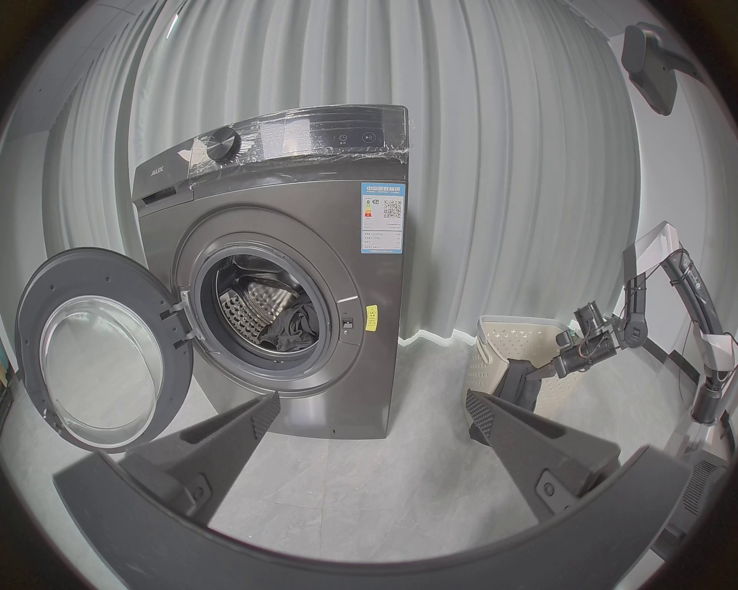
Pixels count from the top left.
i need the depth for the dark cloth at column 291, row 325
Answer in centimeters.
52.0
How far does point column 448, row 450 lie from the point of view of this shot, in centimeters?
51.4
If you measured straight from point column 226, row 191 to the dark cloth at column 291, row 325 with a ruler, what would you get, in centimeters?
36.1
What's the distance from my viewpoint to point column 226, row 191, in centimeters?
26.9
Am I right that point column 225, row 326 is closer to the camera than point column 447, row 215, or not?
Yes
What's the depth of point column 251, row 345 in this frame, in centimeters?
48.9
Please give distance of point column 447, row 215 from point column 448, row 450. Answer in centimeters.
93.5
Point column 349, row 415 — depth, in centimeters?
49.2
